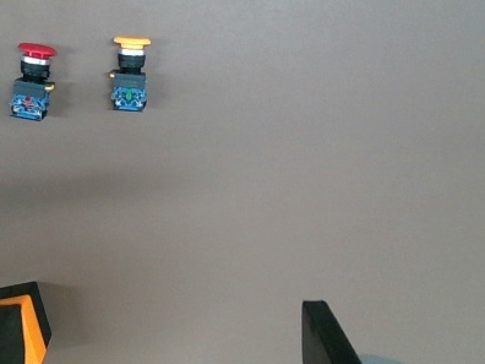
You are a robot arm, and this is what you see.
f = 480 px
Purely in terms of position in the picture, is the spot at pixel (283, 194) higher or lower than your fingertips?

higher

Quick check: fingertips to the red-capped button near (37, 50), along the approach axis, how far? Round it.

34 centimetres

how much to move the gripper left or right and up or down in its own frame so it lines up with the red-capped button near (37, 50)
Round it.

15 centimetres left / 11 centimetres up

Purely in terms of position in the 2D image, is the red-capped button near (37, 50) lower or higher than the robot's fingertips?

higher

